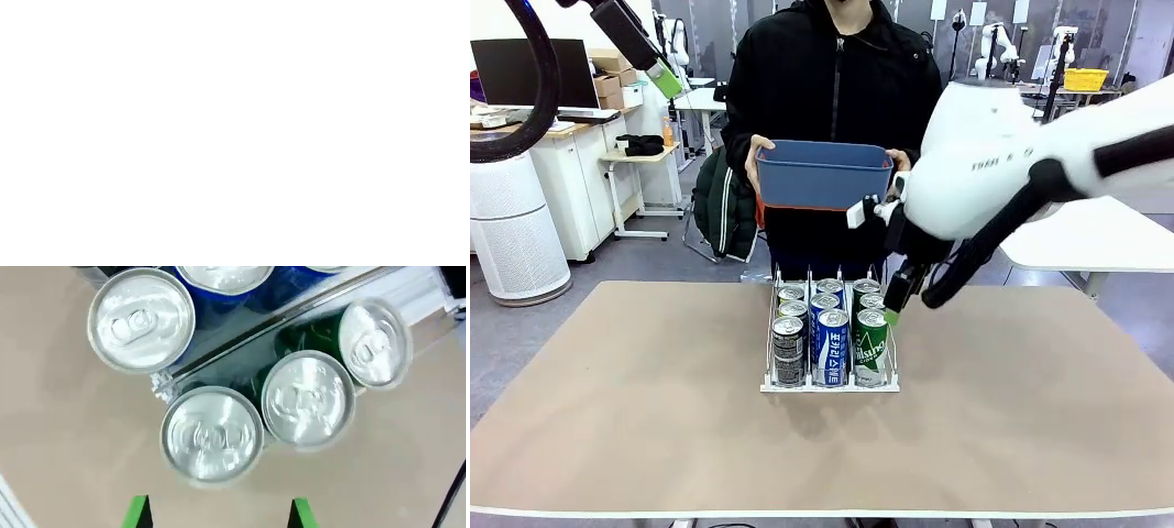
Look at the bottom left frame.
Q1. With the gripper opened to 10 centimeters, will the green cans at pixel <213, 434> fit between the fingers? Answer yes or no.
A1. yes

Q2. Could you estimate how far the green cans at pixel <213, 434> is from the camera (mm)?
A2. 148 millimeters

